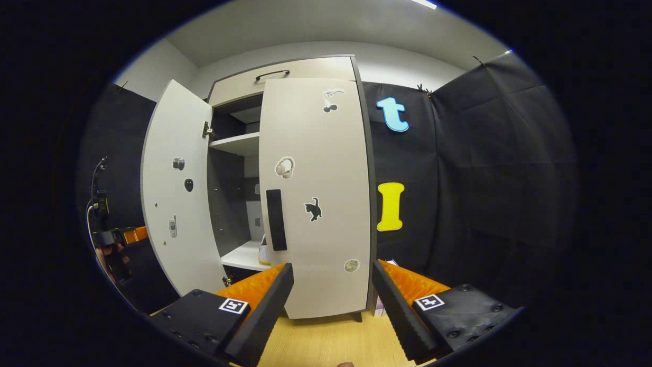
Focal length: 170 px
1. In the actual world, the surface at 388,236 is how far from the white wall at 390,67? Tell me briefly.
About 147 centimeters apart.
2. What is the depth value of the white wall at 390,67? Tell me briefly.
Roughly 102 centimeters from the viewpoint.
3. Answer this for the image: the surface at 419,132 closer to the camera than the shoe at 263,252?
no
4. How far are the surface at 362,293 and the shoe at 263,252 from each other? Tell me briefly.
That's roughly 34 centimeters.
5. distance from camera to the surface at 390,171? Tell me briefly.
I'd say 95 centimeters.
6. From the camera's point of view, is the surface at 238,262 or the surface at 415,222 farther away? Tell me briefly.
Probably the surface at 415,222.
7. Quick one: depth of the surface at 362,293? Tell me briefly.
Close to 40 centimeters.
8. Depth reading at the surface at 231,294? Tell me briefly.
Estimated at 7 centimeters.
